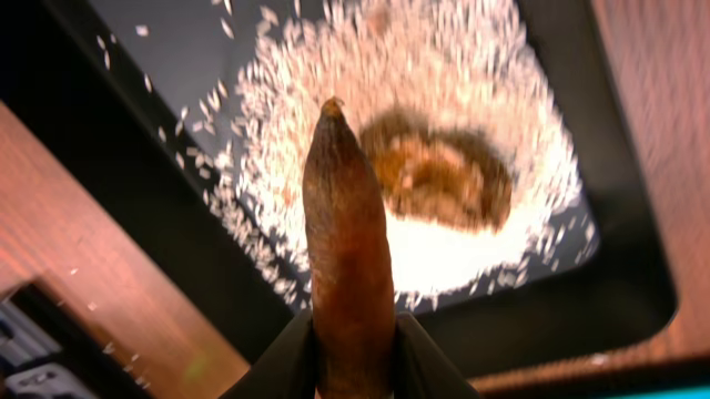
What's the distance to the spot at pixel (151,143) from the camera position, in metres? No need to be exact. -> roughly 0.18 metres
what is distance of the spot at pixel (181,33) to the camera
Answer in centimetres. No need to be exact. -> roughly 16 centimetres
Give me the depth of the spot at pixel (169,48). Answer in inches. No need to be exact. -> roughly 6 inches
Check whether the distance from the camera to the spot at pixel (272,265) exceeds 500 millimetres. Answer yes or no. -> no
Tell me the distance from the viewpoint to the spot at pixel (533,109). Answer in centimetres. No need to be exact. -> roughly 14 centimetres
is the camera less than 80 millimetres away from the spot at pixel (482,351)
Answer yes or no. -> no
